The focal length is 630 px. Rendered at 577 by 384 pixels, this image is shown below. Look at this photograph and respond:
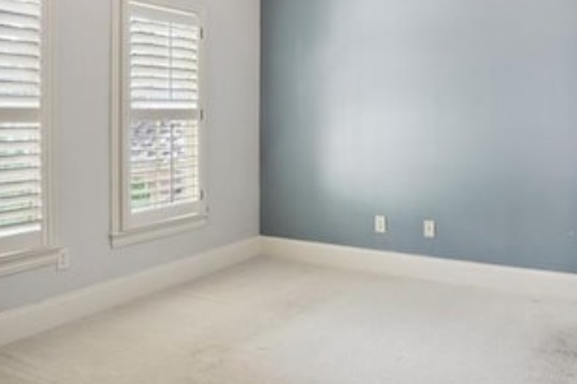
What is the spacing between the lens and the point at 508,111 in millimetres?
4524

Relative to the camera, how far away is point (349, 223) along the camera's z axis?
5284 millimetres

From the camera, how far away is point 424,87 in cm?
482

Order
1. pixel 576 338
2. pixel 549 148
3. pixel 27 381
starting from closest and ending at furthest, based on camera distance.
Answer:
1. pixel 27 381
2. pixel 576 338
3. pixel 549 148

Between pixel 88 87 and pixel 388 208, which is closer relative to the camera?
pixel 88 87

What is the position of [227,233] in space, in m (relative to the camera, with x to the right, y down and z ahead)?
(-0.51, 0.33, 5.31)

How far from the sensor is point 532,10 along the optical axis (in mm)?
4355

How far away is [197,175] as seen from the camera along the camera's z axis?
4.88 m

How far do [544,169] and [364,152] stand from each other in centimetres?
139

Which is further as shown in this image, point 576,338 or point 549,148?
point 549,148

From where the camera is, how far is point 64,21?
3694 millimetres

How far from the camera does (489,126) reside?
4603 mm

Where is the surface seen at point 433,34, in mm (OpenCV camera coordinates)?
(1122, -1219, 4734)

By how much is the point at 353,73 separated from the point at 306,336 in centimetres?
233

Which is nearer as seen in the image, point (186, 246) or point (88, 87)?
point (88, 87)

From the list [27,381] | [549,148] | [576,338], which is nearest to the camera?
[27,381]

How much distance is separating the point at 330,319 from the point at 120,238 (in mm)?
1475

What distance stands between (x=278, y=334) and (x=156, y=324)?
29.3 inches

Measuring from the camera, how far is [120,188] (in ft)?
13.7

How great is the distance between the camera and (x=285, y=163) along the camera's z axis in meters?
5.54

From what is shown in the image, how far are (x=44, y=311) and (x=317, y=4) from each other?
3192 millimetres

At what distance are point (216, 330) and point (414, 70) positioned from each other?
249 cm

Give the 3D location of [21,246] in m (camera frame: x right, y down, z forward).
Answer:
(-1.50, 0.29, 3.57)
